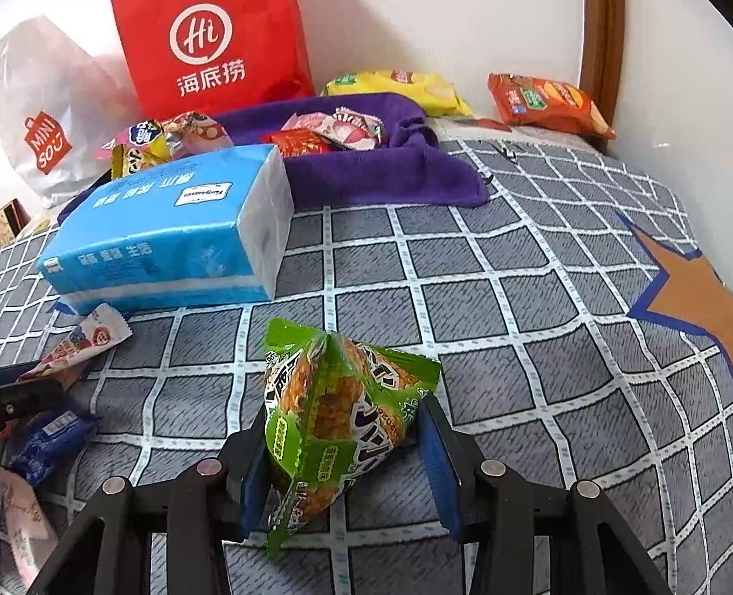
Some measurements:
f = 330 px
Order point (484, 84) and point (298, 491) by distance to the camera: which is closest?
point (298, 491)
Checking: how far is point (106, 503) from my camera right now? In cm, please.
about 4.8 cm
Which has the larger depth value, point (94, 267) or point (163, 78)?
point (163, 78)
